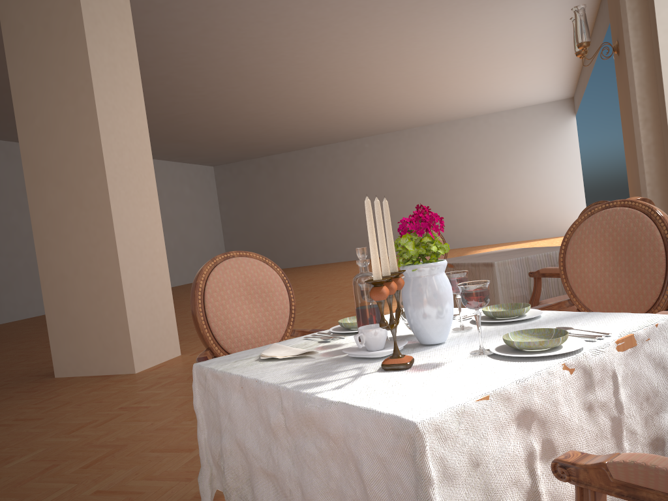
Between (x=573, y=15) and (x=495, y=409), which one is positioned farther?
(x=573, y=15)

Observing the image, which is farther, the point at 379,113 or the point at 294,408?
the point at 379,113

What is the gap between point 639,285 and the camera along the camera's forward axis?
5.76 ft

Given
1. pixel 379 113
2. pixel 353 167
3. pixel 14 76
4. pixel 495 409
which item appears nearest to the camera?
pixel 495 409

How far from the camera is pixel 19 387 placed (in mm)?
4962

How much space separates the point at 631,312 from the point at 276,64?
9.18m

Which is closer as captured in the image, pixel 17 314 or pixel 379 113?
pixel 17 314

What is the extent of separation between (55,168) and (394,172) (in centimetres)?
1467

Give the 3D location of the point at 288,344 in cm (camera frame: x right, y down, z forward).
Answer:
(-12, 22, 149)

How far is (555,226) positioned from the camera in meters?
17.4

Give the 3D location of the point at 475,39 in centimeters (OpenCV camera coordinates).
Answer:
(247, -381, 1011)

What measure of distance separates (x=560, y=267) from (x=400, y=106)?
13.6 m

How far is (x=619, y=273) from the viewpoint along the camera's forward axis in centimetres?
181

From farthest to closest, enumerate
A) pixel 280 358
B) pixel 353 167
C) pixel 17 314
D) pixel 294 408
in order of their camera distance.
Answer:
pixel 353 167
pixel 17 314
pixel 280 358
pixel 294 408

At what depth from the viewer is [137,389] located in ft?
14.0

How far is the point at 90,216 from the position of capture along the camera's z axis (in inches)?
194

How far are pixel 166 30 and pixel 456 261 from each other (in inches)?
240

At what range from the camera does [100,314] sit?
4976 mm

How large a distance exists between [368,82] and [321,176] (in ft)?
25.6

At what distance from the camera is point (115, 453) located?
2.90m

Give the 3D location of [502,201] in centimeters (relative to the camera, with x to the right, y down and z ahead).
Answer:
(519, -171, 1780)

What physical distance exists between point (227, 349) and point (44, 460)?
1.66 m

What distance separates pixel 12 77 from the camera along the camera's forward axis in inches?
201
